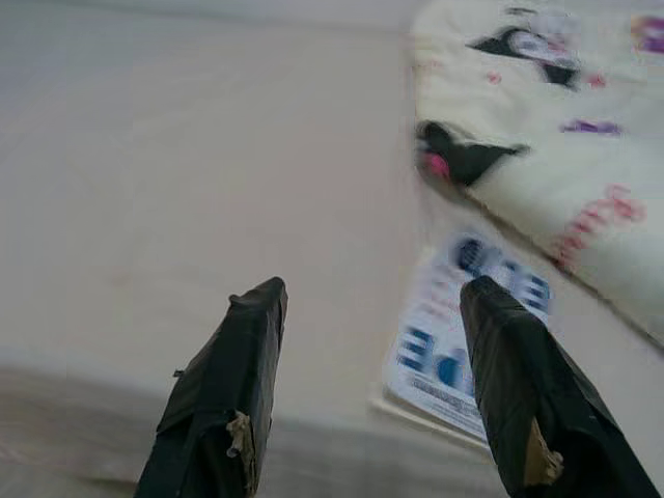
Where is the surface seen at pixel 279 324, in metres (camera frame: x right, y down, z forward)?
(-0.013, 0.019, 0.102)

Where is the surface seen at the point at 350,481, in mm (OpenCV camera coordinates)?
(17, 222, 393)

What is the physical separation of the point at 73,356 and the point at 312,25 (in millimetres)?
812

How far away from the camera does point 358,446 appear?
37.3cm

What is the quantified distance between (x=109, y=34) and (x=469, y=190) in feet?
2.786

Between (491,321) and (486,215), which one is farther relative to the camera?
(486,215)

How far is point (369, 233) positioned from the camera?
51.4 cm

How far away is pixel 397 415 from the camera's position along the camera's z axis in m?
0.364

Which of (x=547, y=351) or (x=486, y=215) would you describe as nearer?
(x=547, y=351)

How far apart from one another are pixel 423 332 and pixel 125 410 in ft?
1.004

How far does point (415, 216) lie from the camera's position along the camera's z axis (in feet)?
1.741

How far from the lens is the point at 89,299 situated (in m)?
0.460

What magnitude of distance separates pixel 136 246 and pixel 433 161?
15.01 inches

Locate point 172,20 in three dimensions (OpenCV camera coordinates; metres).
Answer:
(-0.364, -0.514, 0.955)

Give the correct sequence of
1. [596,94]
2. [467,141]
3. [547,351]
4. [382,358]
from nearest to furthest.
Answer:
1. [547,351]
2. [382,358]
3. [467,141]
4. [596,94]

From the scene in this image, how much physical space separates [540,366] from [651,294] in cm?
40.9

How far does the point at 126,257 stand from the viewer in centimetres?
49.6

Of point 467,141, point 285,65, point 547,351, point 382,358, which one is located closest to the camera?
point 547,351

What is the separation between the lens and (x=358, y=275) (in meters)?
0.474

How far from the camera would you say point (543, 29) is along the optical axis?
0.767 m

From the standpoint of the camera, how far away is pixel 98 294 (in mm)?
463

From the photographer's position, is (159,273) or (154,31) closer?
(159,273)

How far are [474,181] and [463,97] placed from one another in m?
0.181
